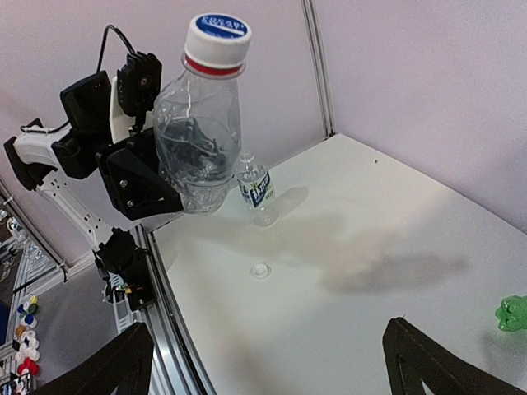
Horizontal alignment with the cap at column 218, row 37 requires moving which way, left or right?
Left, as far as I can tell.

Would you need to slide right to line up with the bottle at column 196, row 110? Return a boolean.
false

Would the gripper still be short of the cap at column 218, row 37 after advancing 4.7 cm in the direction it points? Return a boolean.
true

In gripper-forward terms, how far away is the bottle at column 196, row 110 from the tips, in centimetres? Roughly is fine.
Still 8 cm.

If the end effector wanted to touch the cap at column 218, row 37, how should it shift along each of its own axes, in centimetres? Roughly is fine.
The gripper should go 2 cm to the left, 10 cm up and 7 cm forward.

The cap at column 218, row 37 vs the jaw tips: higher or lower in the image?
The cap at column 218, row 37 is higher in the image.

